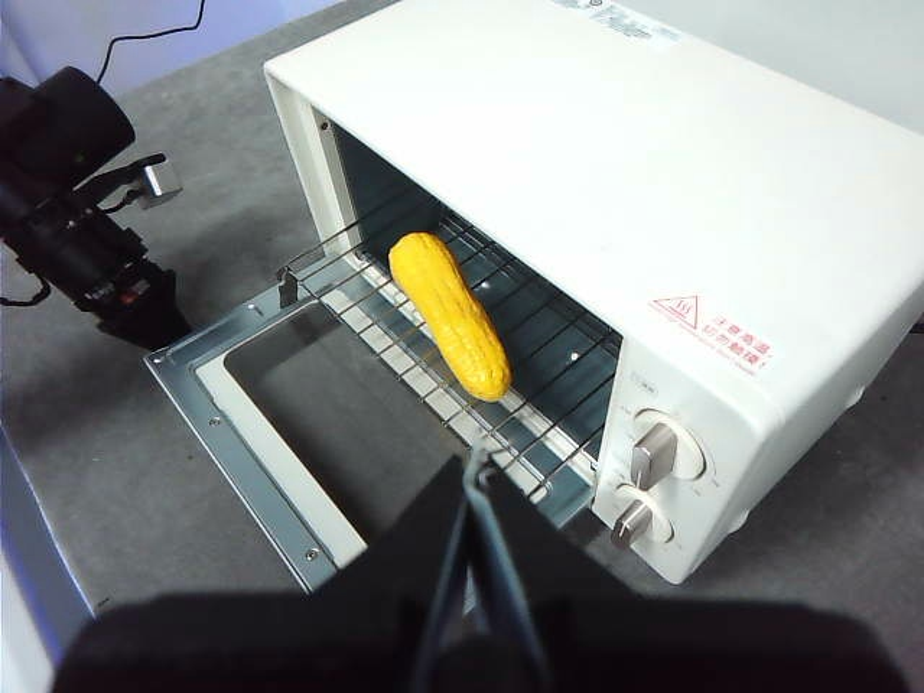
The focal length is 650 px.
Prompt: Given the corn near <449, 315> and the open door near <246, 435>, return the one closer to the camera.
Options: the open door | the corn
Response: the corn

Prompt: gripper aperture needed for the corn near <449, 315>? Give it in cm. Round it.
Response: 3 cm

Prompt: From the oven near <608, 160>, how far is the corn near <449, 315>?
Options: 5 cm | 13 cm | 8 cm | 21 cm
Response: 13 cm

